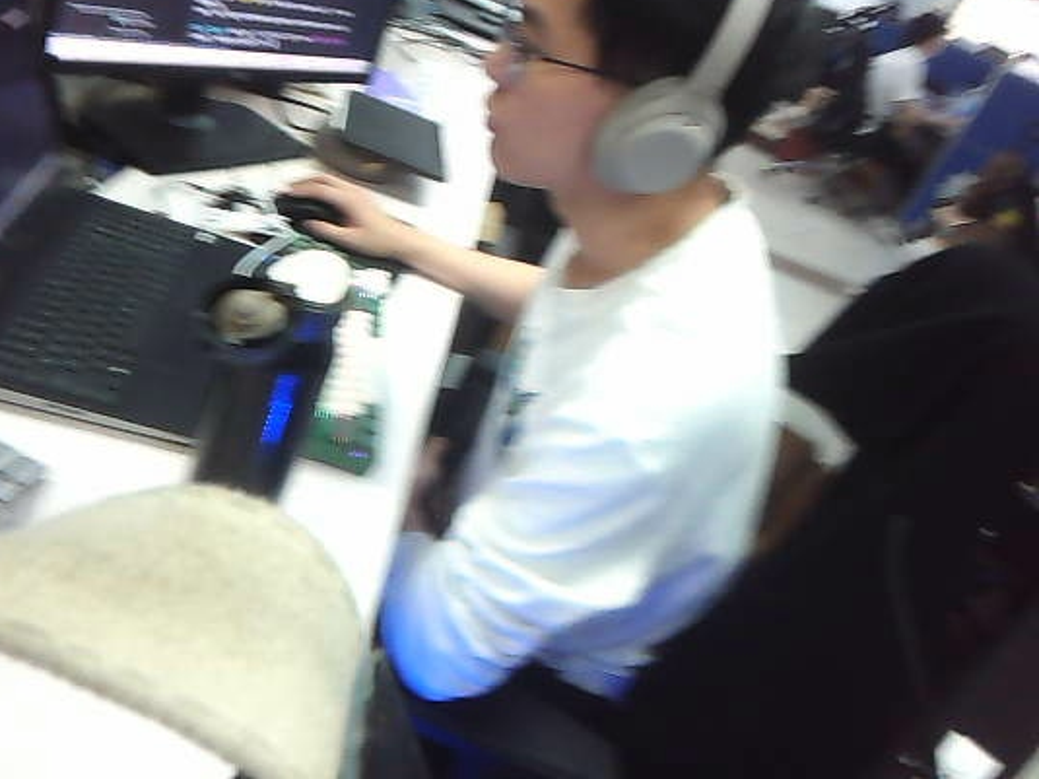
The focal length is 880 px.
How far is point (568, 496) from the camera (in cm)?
69.7
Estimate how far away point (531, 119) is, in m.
0.711
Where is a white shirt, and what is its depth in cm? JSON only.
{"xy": [618, 469], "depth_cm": 68.0}
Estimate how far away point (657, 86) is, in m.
0.648
